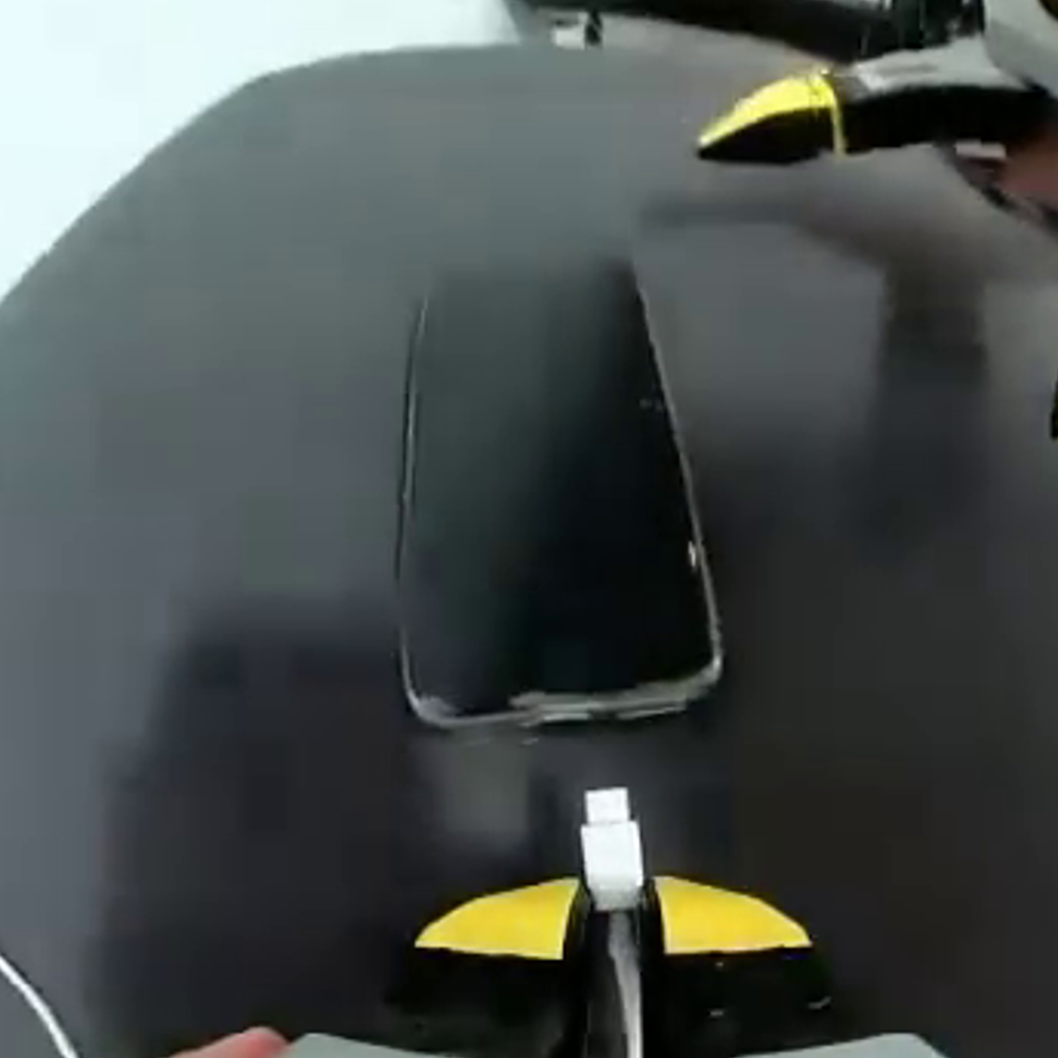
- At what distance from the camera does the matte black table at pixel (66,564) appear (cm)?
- roughly 16.7 cm
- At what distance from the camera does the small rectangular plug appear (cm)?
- roughly 11.4 cm
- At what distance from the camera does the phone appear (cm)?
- roughly 17.3 cm
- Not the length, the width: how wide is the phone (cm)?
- roughly 8.1 cm
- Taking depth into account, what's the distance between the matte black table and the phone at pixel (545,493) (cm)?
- roughly 17.1 cm
